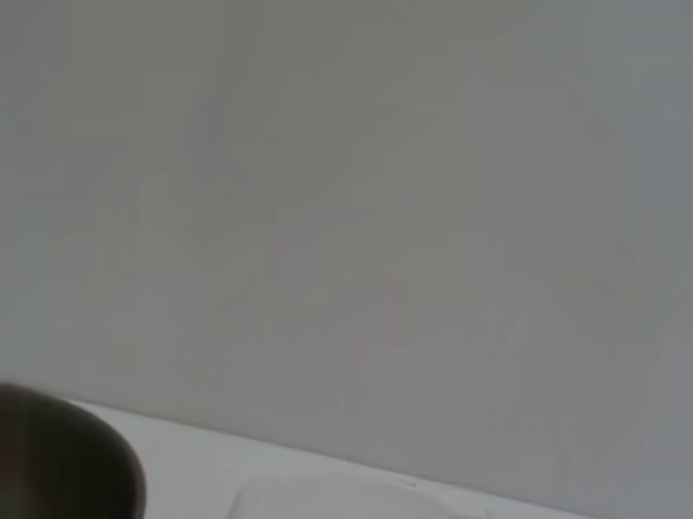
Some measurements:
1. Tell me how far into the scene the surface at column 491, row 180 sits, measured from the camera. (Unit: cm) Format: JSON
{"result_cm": 36.5}
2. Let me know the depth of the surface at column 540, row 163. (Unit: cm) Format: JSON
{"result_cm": 35.4}
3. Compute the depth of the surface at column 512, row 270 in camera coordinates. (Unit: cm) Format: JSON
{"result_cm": 37.4}
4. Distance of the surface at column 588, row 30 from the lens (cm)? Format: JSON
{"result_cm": 33.1}
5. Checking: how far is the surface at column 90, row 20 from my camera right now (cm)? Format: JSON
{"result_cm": 41.6}
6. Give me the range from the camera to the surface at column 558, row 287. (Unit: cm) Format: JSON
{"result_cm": 36.8}
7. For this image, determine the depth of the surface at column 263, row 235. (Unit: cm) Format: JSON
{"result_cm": 42.1}
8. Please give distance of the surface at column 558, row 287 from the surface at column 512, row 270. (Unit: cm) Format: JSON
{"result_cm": 2.6}
